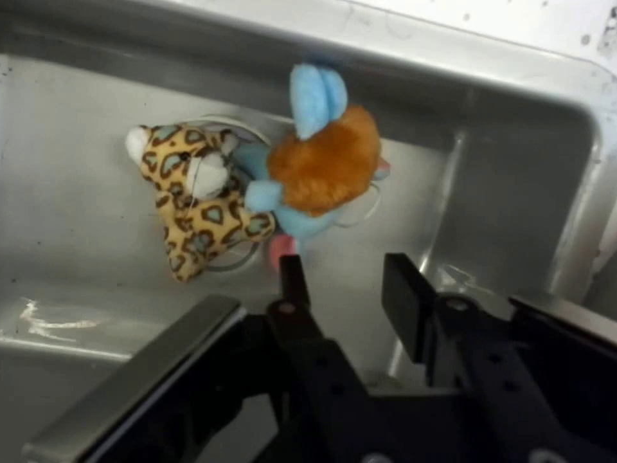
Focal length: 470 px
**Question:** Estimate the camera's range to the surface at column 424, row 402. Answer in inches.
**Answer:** 3.7 inches

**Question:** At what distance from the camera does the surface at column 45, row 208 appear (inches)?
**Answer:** 7.6 inches

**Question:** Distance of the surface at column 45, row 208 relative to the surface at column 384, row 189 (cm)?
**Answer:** 14.8 centimetres

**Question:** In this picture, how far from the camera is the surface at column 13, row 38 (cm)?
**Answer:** 17.3 centimetres

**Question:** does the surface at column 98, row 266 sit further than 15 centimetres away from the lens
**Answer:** yes

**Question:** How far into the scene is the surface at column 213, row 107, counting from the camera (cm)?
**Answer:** 19.3 centimetres

